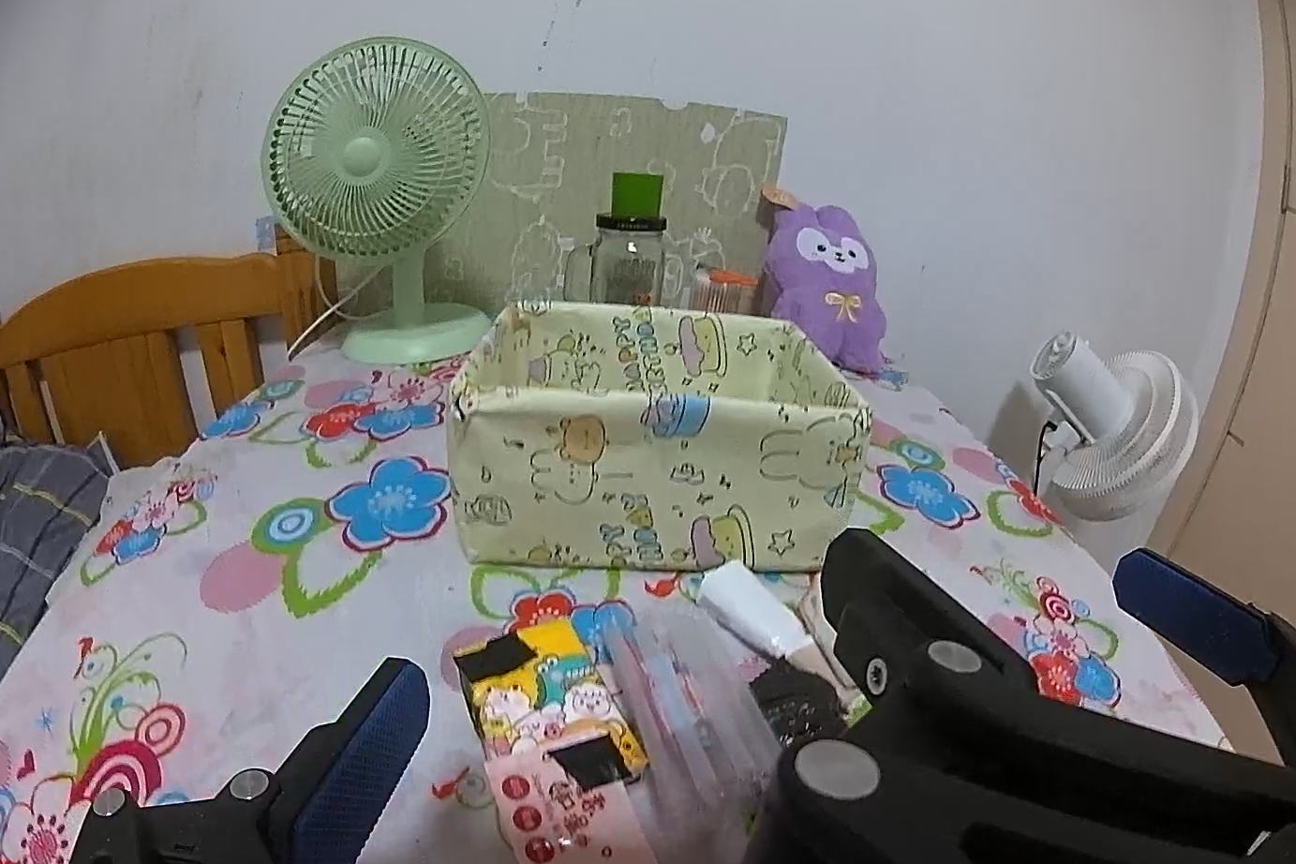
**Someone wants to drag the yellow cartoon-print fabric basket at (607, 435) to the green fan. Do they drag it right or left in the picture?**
left

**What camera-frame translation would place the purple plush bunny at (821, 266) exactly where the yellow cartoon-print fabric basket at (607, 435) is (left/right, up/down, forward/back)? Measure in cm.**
left 20.2 cm, down 23.1 cm, back 33.6 cm

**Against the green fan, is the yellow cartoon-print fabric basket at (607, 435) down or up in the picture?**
down

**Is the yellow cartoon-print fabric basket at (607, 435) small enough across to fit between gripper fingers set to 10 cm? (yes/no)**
no

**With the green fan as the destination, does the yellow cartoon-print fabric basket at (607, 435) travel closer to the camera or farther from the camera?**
farther

